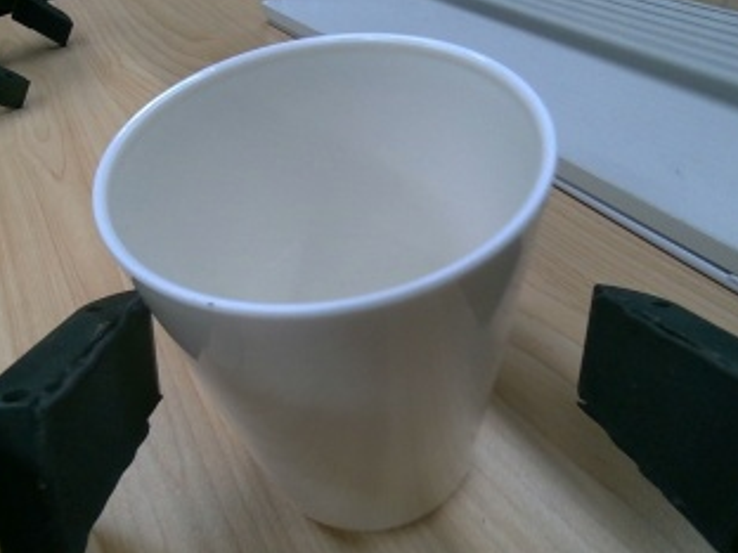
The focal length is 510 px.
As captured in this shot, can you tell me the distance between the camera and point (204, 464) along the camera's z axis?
0.504ft

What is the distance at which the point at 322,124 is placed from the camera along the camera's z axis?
0.112 m

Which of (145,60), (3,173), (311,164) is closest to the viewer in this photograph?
(311,164)

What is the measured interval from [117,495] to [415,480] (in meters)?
0.099

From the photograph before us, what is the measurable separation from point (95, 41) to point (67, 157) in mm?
162

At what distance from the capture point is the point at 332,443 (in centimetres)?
9.7

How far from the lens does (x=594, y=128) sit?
222 mm

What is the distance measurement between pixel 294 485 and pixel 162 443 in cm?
6.1

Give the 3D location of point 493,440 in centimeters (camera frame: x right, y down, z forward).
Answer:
(3.6, 4.8, 15.4)

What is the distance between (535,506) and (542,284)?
0.079 m

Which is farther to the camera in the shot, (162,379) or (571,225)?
(571,225)

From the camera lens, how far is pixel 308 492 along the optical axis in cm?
12.1

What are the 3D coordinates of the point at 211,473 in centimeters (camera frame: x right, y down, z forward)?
(-4.8, 6.0, 15.1)

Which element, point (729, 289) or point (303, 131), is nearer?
point (303, 131)

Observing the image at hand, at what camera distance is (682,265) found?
192 mm

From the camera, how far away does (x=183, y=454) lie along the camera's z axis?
0.156 metres

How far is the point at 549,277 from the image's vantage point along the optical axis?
0.193 m

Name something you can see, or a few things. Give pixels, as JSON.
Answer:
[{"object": "empty white paper cup", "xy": [332, 301]}]
